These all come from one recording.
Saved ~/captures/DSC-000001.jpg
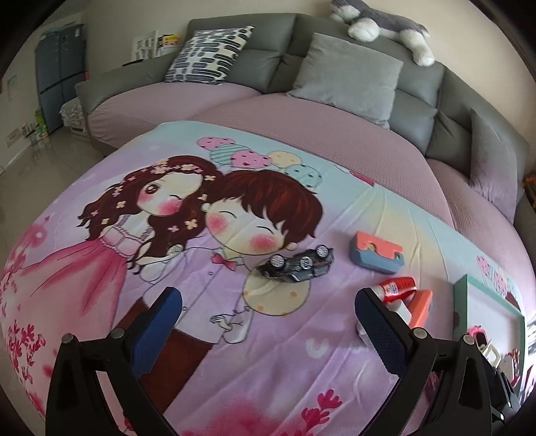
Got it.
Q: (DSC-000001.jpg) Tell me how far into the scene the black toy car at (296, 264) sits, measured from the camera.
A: around 0.176 meters
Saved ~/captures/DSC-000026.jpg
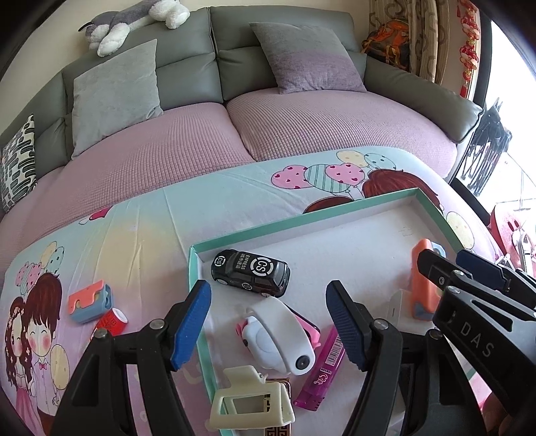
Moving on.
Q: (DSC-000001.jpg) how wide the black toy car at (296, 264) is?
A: around 0.024 meters
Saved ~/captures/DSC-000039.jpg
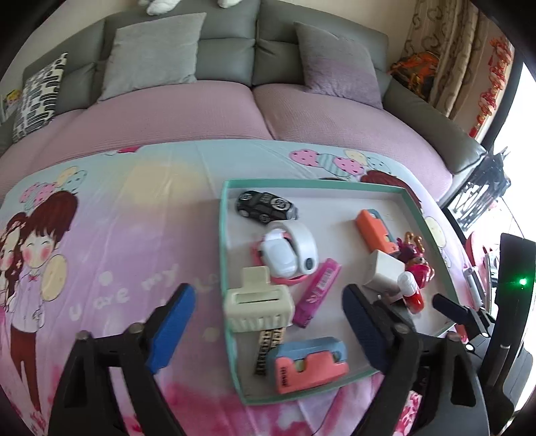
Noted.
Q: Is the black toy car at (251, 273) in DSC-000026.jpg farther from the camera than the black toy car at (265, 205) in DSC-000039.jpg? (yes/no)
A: no
